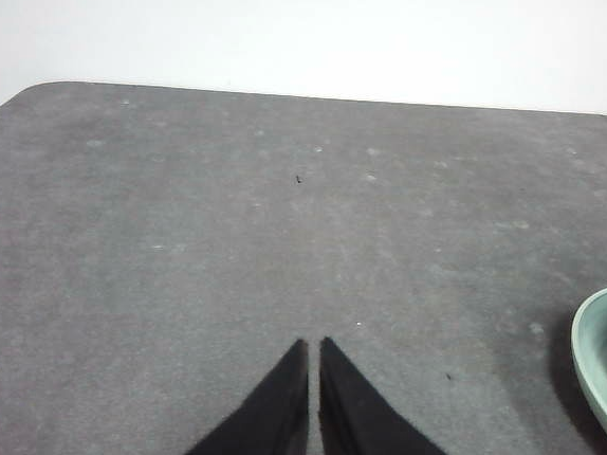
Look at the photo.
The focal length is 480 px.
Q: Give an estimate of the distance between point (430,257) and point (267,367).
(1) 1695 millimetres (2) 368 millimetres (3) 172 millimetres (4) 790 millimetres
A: (3)
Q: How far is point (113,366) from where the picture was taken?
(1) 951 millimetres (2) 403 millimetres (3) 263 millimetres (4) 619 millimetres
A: (3)
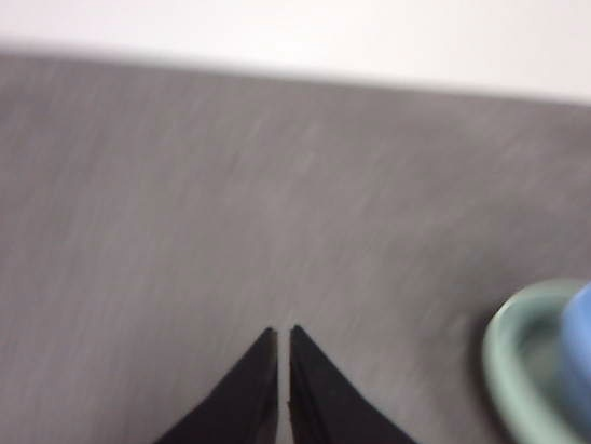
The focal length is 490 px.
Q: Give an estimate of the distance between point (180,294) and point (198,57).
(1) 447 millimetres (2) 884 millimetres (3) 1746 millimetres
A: (1)
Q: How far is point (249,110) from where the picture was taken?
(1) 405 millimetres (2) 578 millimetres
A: (2)
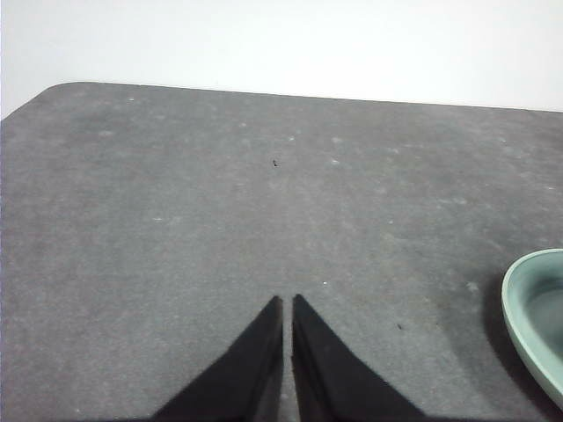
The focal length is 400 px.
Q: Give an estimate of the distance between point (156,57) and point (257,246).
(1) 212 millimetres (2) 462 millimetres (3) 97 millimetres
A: (2)
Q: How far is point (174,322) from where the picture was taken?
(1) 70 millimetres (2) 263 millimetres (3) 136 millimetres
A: (2)
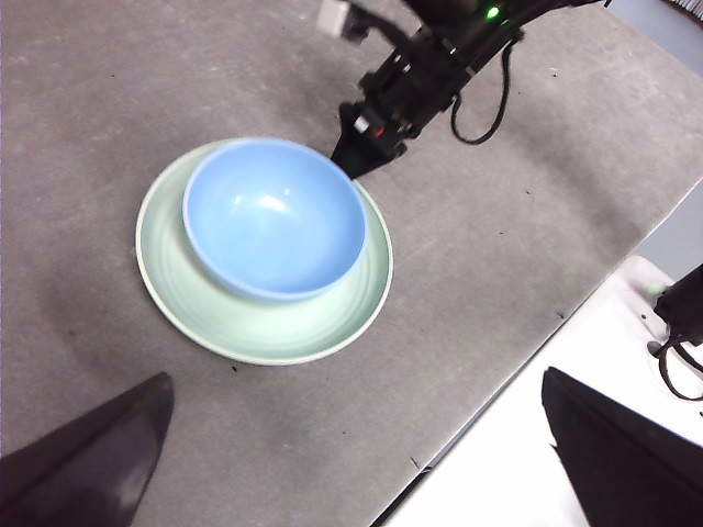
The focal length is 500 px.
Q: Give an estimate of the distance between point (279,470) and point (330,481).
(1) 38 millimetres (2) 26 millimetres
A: (1)
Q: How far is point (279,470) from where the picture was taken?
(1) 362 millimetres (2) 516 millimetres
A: (1)
